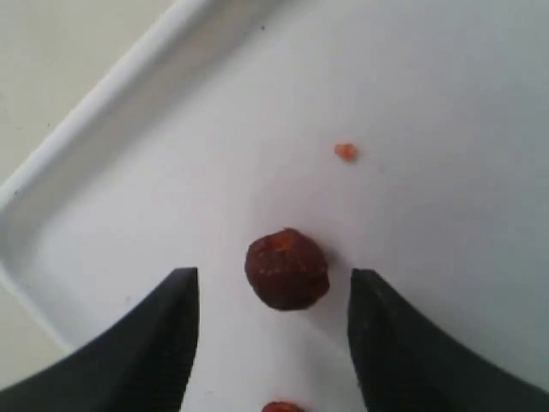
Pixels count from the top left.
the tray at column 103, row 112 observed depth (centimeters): 14.4
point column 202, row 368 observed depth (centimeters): 17.6
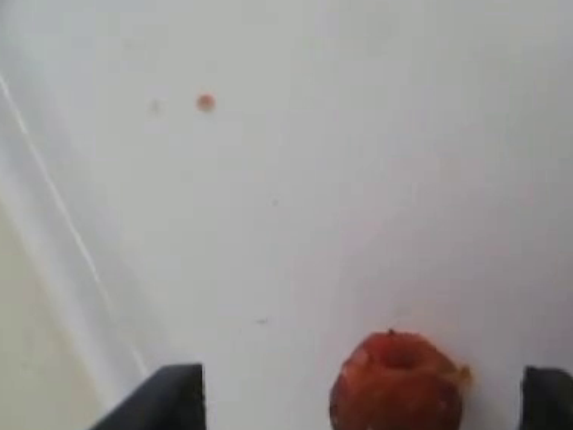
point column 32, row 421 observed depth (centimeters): 20.2
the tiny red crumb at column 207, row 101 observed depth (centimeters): 16.4
